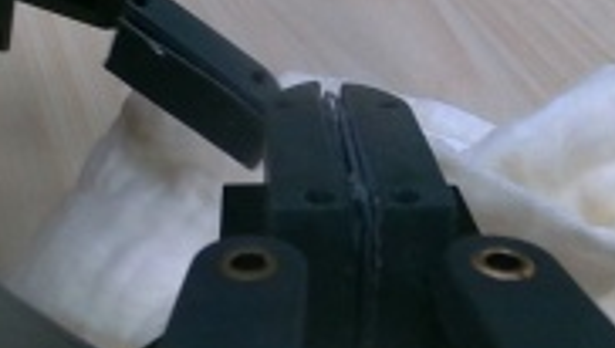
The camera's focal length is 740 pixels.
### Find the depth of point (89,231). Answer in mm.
Around 167 mm.

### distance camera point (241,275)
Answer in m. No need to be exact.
About 0.07 m.

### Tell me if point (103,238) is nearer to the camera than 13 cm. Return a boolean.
False

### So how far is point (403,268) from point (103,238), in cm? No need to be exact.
Looks like 10 cm.

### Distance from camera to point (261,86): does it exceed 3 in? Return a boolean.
True

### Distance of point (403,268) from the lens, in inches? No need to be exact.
It's 3 in away.

